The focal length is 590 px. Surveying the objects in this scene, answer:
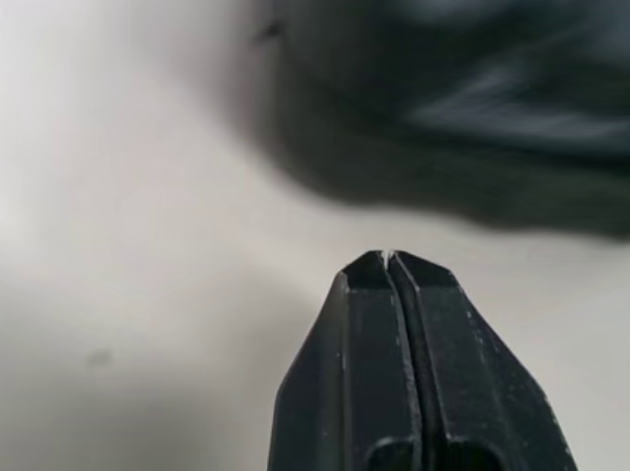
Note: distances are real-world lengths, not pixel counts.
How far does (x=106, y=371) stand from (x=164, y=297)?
0.018 metres

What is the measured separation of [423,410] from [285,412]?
0.015 metres

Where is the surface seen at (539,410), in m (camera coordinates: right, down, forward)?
(0.024, 0.019, 0.063)

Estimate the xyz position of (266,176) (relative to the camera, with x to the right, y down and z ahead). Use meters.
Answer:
(-0.011, -0.013, 0.134)

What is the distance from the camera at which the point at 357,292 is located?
77mm

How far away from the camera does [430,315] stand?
72 millimetres

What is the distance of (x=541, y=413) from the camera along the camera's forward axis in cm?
6.2

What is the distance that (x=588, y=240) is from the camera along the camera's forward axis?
0.148 meters

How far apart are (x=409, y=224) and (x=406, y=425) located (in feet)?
0.258

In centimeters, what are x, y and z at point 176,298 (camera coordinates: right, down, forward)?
(-2.6, 1.2, 11.1)

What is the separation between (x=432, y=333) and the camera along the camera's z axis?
6.9cm

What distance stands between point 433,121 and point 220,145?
51 millimetres

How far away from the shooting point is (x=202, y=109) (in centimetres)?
14.1

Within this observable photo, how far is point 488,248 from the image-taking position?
5.44 inches

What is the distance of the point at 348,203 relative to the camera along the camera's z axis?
133 millimetres

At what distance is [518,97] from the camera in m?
0.115
